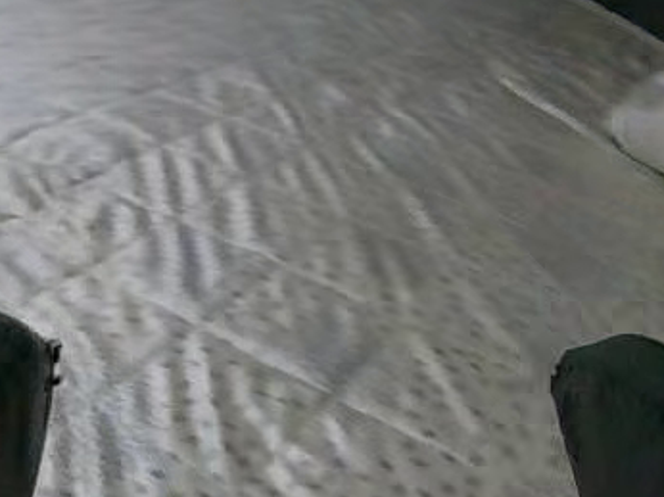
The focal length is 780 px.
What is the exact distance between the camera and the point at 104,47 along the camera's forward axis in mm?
875

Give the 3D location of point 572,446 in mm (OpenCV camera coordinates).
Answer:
(31, 26, 103)

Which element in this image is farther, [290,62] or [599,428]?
[290,62]

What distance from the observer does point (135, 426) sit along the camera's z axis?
39.9cm

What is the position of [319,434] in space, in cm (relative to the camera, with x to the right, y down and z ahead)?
(-0.7, 10.2, 41.9)

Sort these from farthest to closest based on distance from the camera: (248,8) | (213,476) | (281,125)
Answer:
(248,8) → (281,125) → (213,476)

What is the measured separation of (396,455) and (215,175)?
1.070ft

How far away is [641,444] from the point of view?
85mm

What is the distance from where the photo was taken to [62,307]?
1.554 ft

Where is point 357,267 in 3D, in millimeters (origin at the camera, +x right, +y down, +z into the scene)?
(18, 15, 571)

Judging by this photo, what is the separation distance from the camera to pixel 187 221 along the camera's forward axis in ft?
1.926

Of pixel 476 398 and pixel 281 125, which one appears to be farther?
pixel 281 125

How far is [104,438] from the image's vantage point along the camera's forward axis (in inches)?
15.25

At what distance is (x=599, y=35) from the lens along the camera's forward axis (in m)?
1.210

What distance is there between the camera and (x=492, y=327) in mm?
537

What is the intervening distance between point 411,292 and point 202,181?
20.5 cm

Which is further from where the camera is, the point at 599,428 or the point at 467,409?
the point at 467,409

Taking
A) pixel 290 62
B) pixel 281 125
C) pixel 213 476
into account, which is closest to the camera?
pixel 213 476

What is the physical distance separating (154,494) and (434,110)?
1.967 feet

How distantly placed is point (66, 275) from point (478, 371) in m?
0.275

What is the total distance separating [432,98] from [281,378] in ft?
1.705

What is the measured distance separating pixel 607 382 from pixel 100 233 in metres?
0.503

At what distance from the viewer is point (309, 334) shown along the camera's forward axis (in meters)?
0.492
